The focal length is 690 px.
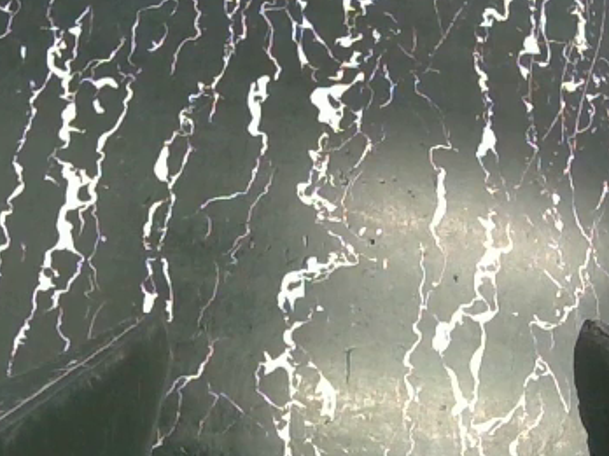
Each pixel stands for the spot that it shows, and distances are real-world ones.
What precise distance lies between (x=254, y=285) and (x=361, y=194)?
0.335 ft

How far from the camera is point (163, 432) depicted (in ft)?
1.37

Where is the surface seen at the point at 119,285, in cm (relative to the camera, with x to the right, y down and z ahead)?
(-11.7, 3.7, 45.2)

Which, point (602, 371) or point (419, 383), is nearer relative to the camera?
point (602, 371)

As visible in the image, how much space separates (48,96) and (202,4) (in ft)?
0.45

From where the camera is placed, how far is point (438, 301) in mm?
466

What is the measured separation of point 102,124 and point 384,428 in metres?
0.28

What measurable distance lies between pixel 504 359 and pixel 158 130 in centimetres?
28.9

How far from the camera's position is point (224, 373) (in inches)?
17.13

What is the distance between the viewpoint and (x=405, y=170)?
50.4 centimetres

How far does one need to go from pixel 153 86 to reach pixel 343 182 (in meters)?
0.15

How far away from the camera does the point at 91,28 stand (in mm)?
527

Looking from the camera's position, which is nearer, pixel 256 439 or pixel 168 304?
pixel 256 439

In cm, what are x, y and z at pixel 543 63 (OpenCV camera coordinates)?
(20.0, -13.8, 55.8)

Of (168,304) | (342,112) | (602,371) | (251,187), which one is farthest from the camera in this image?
(342,112)

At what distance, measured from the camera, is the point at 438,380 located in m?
0.45

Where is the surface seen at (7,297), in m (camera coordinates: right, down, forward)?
(-0.182, 0.044, 0.443)

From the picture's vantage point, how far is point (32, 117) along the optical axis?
0.49m

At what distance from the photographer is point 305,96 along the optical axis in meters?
0.52

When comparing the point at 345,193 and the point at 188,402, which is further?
the point at 345,193

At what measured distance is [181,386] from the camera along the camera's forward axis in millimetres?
430

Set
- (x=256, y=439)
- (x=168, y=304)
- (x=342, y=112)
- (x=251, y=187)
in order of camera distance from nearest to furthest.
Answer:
(x=256, y=439)
(x=168, y=304)
(x=251, y=187)
(x=342, y=112)

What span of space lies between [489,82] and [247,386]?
0.30 metres
